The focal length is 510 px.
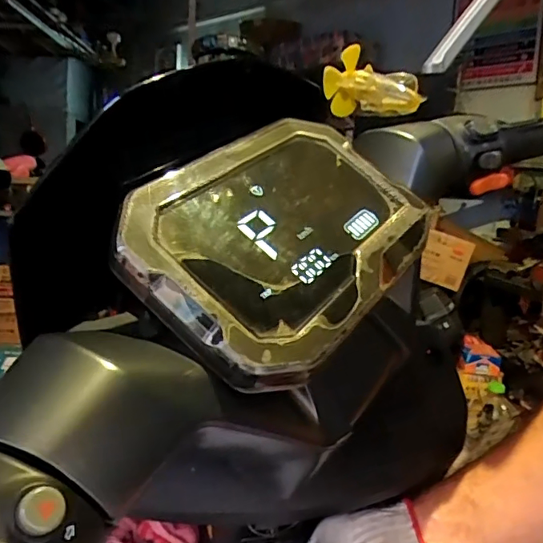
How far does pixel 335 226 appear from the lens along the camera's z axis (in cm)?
26.9

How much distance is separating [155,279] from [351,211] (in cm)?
12.4

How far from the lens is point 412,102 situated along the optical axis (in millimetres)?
370

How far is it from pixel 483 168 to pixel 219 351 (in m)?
0.266

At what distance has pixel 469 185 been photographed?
0.374 metres

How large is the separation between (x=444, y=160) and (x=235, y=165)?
170 millimetres

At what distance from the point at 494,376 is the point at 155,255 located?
2708 mm

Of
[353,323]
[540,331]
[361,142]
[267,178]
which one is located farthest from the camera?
[540,331]

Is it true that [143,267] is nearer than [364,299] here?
Yes

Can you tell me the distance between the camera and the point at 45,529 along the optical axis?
130 mm

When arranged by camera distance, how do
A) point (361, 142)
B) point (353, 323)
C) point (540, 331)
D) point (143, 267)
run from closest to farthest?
point (143, 267) < point (353, 323) < point (361, 142) < point (540, 331)

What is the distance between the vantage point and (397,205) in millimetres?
300

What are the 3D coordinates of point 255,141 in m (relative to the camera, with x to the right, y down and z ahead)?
(-0.009, -0.073, 0.283)

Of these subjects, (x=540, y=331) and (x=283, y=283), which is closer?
(x=283, y=283)

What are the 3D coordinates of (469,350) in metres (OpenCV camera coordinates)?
(1.042, 0.415, 2.669)

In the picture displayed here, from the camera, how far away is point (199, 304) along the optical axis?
0.672 feet

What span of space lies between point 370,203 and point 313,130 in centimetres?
5.8

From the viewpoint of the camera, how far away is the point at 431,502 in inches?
14.41

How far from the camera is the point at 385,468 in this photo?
1.163ft

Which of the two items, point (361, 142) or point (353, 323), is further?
point (361, 142)

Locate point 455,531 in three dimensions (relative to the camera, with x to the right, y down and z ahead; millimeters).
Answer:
(124, 175, 343)

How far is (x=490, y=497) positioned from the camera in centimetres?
34.4

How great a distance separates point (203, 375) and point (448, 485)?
260mm
